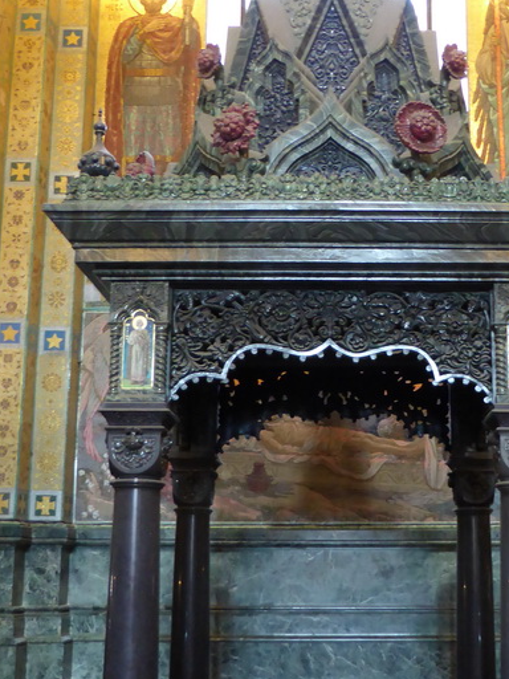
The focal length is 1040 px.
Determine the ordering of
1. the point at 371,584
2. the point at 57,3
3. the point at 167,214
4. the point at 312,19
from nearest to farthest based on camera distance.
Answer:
the point at 167,214 < the point at 312,19 < the point at 371,584 < the point at 57,3

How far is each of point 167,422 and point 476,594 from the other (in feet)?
10.6

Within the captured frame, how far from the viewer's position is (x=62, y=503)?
11546 mm

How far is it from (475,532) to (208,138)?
12.3 feet

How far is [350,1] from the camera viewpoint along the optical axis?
7.62 meters

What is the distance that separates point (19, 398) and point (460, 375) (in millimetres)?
6508

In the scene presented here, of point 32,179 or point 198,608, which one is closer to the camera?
point 198,608

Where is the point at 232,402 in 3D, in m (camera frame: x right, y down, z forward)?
(-0.18, 0.53, 8.77)

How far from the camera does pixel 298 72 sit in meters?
7.28

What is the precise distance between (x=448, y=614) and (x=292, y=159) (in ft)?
19.6

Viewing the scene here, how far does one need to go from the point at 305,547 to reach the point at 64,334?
3629mm

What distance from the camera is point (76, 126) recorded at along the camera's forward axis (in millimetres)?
12580

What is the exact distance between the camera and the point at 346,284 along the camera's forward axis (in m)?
6.54

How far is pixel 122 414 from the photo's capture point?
21.1 ft

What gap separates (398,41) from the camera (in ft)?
24.2

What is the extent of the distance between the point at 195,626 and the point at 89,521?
12.1 feet

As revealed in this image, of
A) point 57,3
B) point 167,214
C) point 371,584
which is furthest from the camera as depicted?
point 57,3

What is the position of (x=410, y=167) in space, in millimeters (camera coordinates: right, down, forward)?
(1016, -1115, 6783)

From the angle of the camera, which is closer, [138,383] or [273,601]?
[138,383]

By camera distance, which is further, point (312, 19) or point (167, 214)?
point (312, 19)

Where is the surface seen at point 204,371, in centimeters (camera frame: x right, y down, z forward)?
(-30, 20, 653)

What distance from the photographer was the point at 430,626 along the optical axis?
10811 mm

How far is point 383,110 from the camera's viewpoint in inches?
285
